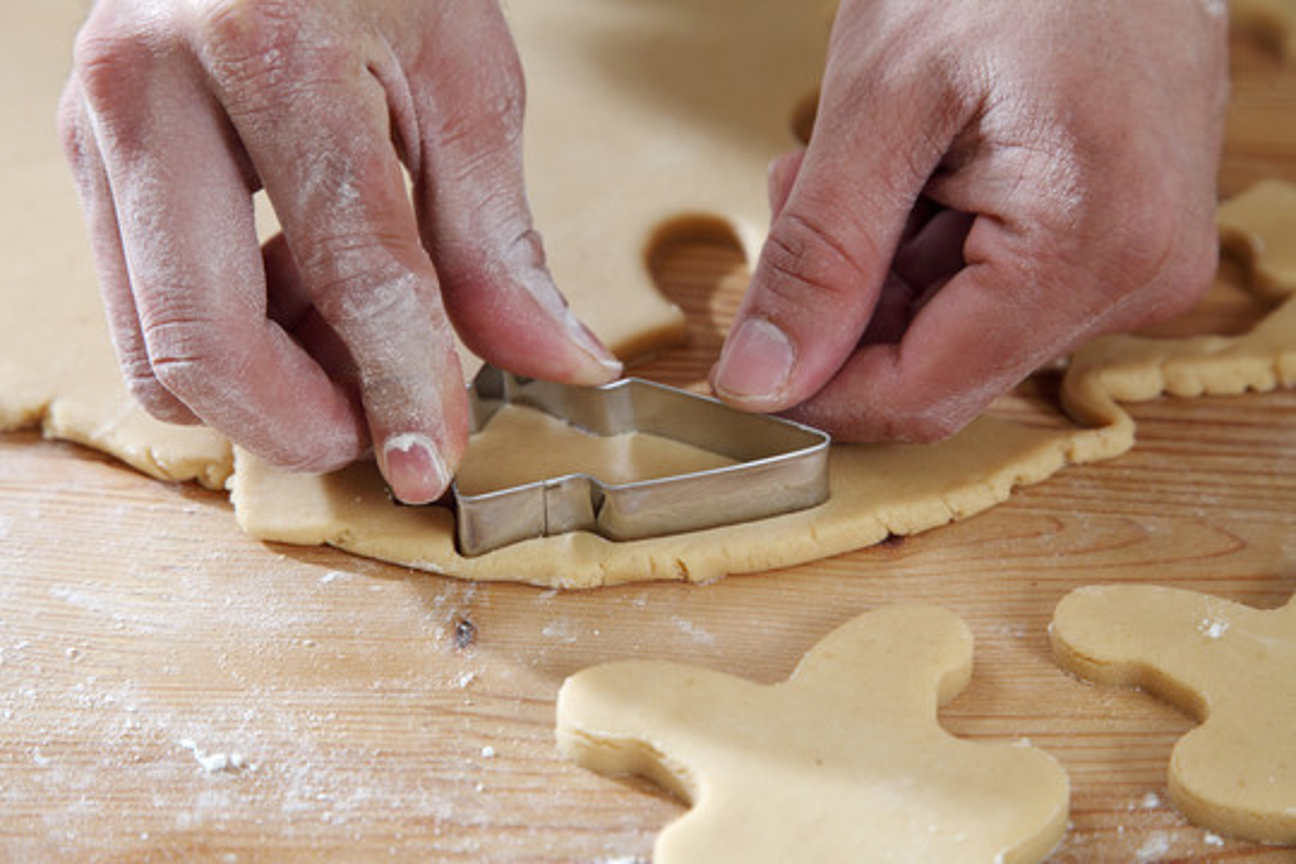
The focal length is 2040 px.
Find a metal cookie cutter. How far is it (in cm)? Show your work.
Location: (644, 505)
Opposite edges: (452, 486), (826, 462)
Span in the image = √((826 − 452)² + (486 − 462)²) = 375 px
Real span ≈ 6.0 cm
Depth = focal length × real span / span in the image = 2040 × 6.0 / 375 = 32.6 cm
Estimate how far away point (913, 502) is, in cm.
33.3
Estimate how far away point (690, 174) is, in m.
0.407
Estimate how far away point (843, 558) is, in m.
0.331
